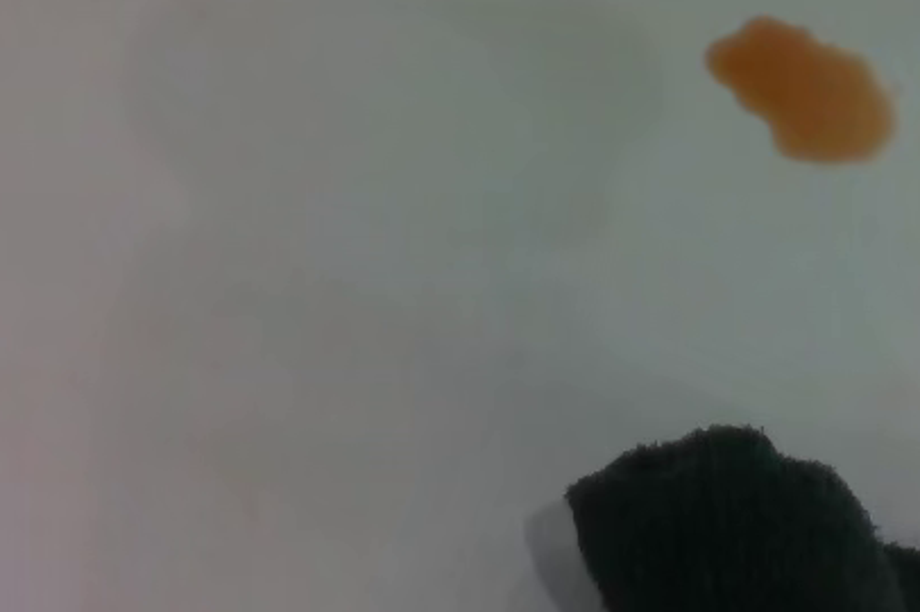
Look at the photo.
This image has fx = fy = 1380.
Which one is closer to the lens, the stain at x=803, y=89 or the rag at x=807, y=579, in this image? Pretty sure it's the rag.
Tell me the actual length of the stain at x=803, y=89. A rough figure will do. It's about 41mm long.
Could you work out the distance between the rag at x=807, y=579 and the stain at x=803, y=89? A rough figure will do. Straight line: 121mm.
